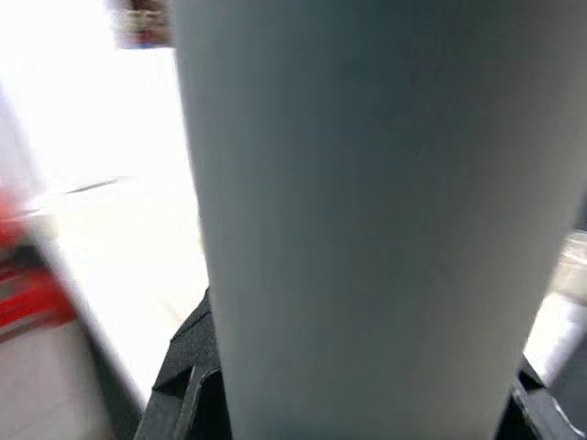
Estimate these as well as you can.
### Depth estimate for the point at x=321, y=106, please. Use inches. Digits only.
1.7

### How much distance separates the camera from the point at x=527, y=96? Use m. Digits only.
0.042

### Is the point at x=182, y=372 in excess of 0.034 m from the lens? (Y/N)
Y.

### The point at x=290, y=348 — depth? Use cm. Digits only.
5.6

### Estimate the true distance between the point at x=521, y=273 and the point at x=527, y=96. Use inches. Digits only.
0.9

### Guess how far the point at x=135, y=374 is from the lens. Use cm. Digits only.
29.0

